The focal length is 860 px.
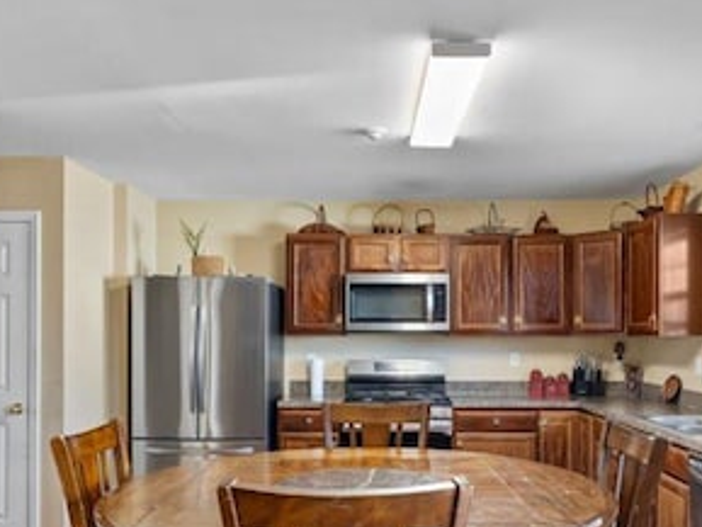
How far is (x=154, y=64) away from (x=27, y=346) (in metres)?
2.15

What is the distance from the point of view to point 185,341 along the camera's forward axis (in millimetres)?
5161

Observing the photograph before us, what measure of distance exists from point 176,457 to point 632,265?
3.04m

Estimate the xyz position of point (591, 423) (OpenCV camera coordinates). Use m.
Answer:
(1.43, 0.95, 4.97)

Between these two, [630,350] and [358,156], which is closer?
[358,156]

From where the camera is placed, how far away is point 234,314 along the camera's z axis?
5.21 meters

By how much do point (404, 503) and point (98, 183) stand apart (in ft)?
13.7

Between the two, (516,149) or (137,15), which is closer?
(137,15)

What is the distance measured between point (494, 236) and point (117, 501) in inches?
153

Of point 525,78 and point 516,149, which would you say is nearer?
point 525,78

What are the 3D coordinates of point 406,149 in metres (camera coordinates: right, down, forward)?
(0.29, -0.58, 4.53)

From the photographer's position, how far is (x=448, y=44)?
9.52 ft

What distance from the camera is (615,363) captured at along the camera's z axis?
5978mm

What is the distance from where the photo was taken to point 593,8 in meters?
2.67

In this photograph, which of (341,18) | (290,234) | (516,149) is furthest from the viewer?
(290,234)

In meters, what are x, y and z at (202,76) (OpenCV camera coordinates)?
(-0.55, -0.68, 3.34)

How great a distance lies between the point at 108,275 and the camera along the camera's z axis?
17.7ft

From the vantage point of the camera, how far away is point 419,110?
3530 millimetres

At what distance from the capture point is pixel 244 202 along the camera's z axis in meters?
6.13

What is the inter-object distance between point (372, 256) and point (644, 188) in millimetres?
1840

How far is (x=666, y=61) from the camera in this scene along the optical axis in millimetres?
3145

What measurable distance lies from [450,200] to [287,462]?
11.3 ft

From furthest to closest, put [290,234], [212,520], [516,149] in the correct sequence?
[290,234]
[516,149]
[212,520]
